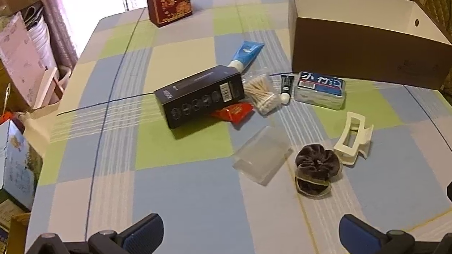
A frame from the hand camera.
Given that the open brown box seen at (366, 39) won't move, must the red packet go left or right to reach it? Right
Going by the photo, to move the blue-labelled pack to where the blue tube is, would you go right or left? Left
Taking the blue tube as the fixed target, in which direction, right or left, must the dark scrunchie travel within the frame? Left
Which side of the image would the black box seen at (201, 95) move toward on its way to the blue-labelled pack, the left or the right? Right
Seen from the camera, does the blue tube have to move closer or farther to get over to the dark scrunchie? Closer
